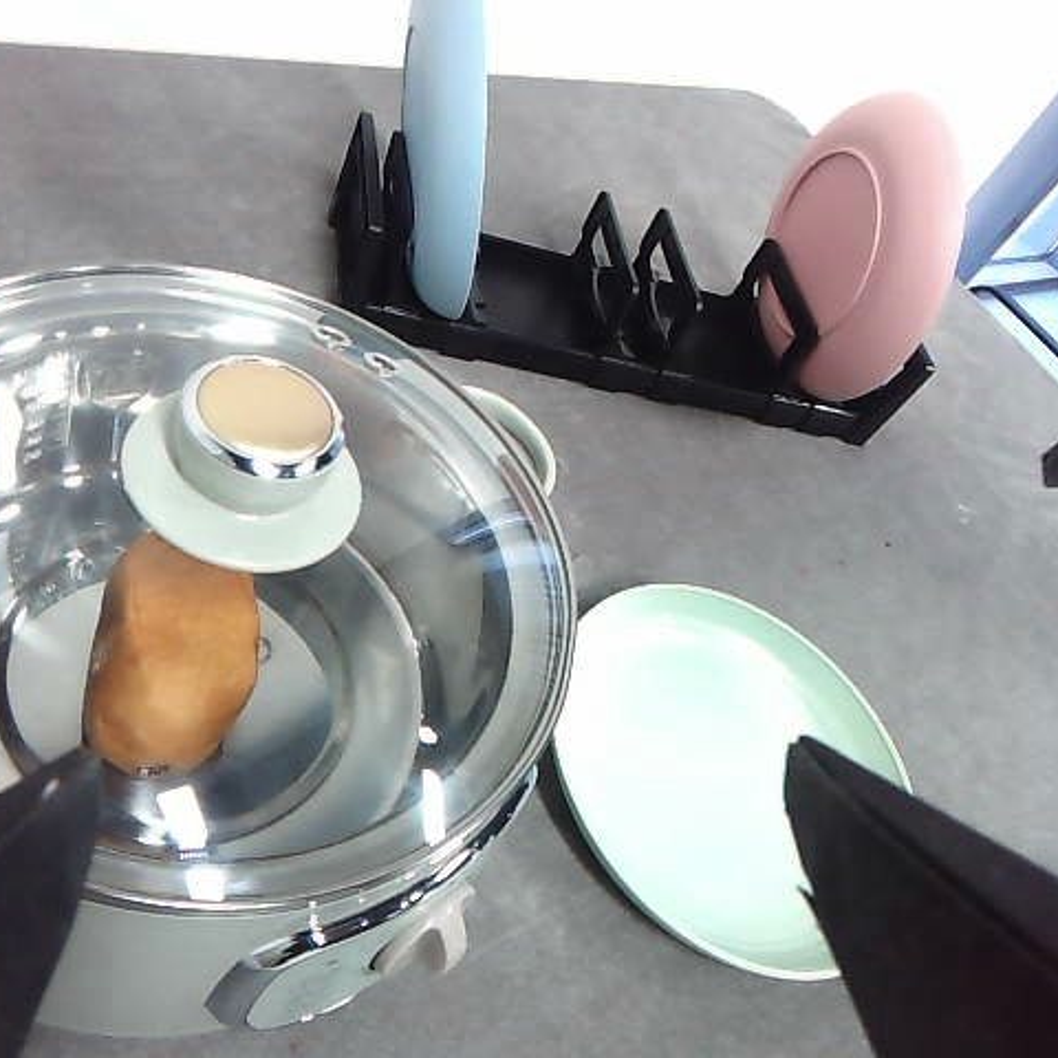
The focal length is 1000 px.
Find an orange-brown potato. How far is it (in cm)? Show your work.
Location: (173, 671)
Edges: (93, 642), (254, 678)
Size in pixels = √((254 − 93)² + (678 − 642)²) = 165 px
Actual size ≈ 5.8 cm
Depth = focal length × actual size / size in pixels = 1000 × 5.8 / 165 = 35.2 cm
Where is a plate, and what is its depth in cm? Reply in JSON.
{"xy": [691, 693], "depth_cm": 54.1}
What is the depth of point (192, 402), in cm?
27.6
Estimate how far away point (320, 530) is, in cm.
29.5
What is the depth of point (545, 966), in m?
0.420
